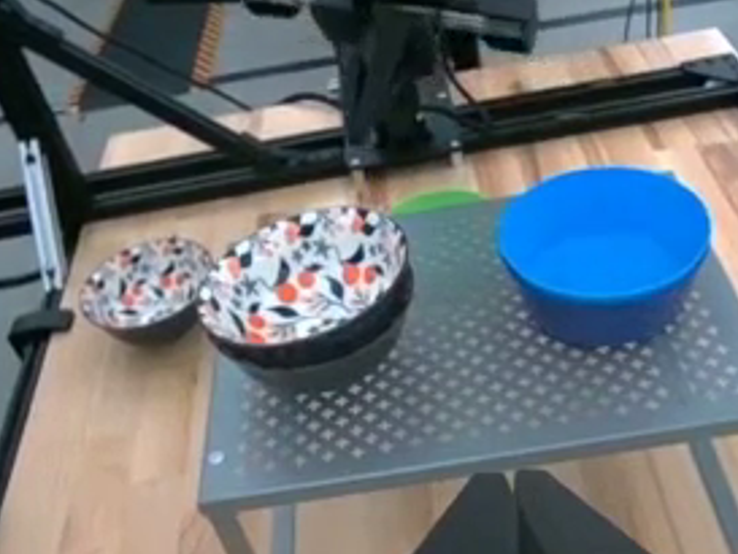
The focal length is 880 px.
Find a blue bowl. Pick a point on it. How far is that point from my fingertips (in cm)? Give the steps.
Where the fingertips would meet: pixel (513, 509), depth: about 10.9 cm
Blue bowl: pixel (606, 231), depth: about 54.2 cm
Forward = object depth - fingertip depth = 54.2 - 10.9 = 43.3 cm
Right of the fingertips: about 10.0 cm
Down from the fingertips: about -9.8 cm
Straight-line distance = sqrt(forward^2 + right^2 + down^2) = sqrt(43.3^2 + 10.0^2 + (-9.8)^2) = 45.5 cm
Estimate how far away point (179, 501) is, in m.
0.659
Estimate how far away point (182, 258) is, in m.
0.801
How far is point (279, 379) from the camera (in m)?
0.465
